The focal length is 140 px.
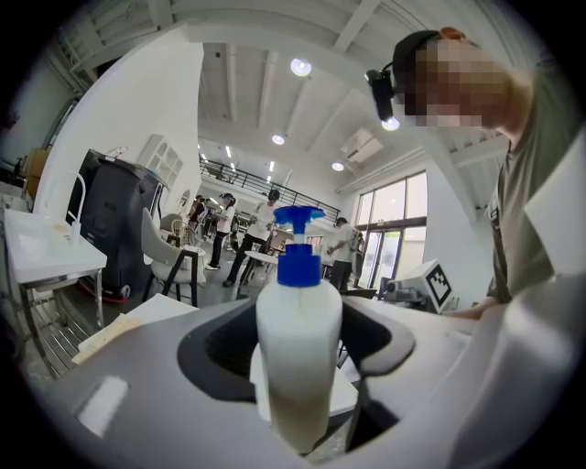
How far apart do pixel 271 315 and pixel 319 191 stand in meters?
7.073

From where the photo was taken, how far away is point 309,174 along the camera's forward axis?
21.227 ft

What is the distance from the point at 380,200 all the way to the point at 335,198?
2.368 metres

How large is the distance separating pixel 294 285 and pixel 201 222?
4.184m

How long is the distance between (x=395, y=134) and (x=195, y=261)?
607.6cm

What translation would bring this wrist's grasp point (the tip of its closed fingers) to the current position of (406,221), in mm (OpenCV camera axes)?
(3498, -431, 3511)

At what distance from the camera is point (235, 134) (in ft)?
17.902

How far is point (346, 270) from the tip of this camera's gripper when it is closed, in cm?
273.2

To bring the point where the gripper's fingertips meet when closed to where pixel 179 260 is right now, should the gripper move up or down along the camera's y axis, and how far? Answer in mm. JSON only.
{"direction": "down", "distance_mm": 107}

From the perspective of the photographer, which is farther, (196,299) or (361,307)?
(196,299)

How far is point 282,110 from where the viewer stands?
458.6cm

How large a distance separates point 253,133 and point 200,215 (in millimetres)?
4946

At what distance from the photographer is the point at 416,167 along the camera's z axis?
10.917ft

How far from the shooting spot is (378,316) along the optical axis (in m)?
0.066

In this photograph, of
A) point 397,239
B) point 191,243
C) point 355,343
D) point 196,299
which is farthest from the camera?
point 397,239

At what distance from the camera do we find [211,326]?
0.060 meters

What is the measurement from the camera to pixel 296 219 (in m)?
0.096

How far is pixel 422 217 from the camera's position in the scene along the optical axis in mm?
3116

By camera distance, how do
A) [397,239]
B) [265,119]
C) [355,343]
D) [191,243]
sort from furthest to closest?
[265,119], [397,239], [191,243], [355,343]

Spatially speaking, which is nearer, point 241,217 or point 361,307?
point 361,307

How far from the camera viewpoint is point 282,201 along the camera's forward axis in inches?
257.48

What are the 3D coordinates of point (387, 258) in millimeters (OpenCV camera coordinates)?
(3128, 864, 4107)

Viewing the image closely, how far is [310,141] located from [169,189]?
19.224ft

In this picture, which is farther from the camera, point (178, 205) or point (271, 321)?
point (178, 205)

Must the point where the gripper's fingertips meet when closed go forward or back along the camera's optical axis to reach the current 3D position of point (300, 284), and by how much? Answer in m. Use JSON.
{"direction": "back", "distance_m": 0.027}

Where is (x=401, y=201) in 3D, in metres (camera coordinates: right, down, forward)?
(3.666, -1.079, 4.004)

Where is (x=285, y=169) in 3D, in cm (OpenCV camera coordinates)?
(-50.4, -327.2, 673.0)
